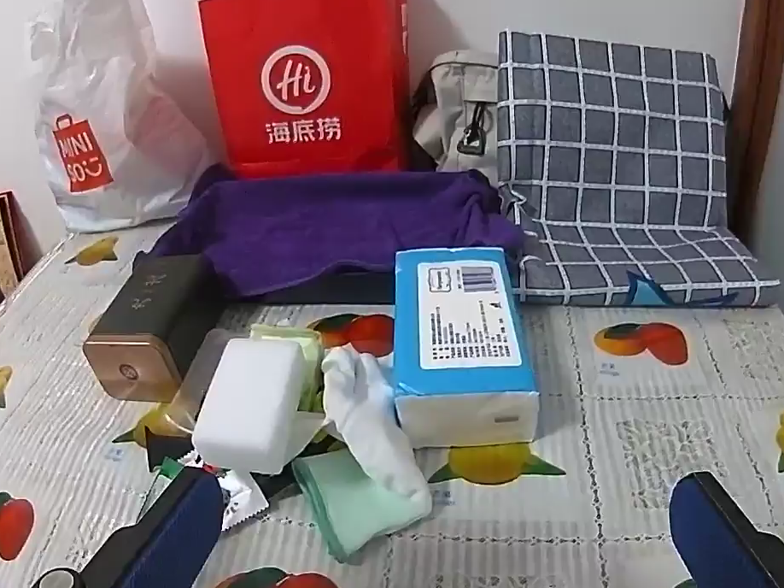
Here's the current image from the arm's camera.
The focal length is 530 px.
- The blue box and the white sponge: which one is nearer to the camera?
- The white sponge
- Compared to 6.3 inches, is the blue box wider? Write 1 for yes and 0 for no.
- 0
